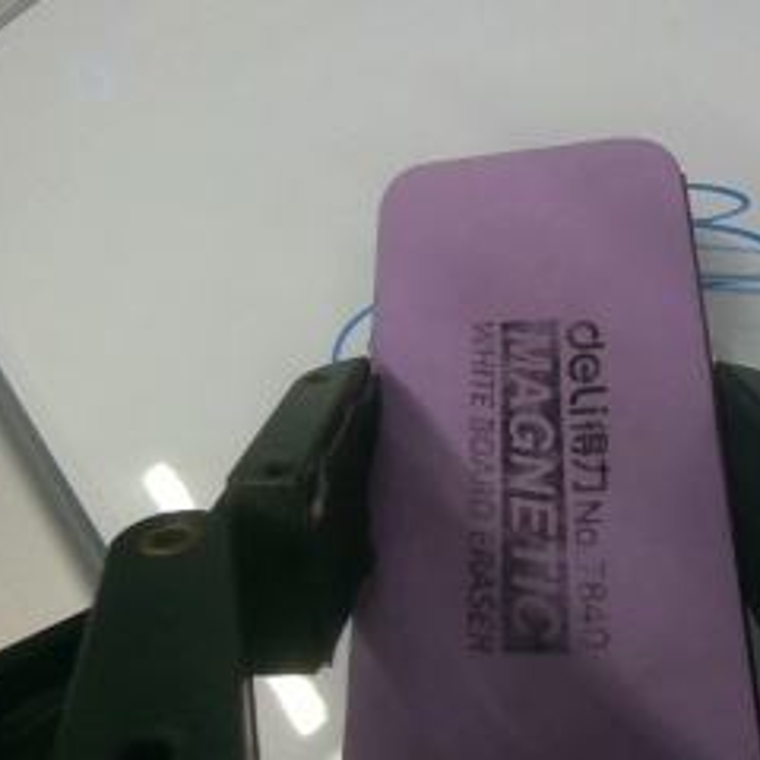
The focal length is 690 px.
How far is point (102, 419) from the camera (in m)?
0.15
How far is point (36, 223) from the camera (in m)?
0.17
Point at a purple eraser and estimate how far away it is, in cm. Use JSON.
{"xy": [549, 641], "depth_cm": 8.0}
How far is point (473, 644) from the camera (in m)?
0.08
